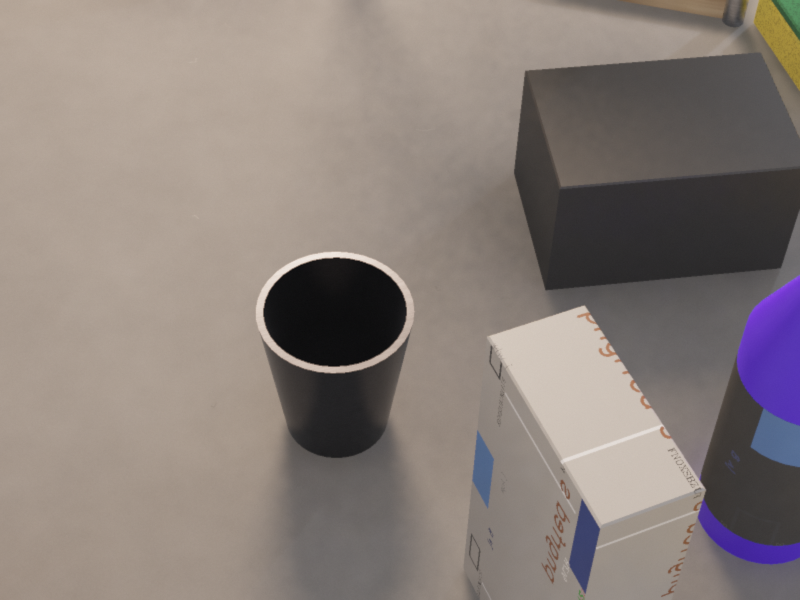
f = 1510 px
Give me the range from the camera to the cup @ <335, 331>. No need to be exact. About 0.69 m.
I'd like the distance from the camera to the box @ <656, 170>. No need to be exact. About 0.70 m.
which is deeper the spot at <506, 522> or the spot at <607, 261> The spot at <607, 261>.
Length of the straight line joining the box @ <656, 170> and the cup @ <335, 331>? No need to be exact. About 0.17 m.
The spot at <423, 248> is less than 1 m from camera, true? Yes.
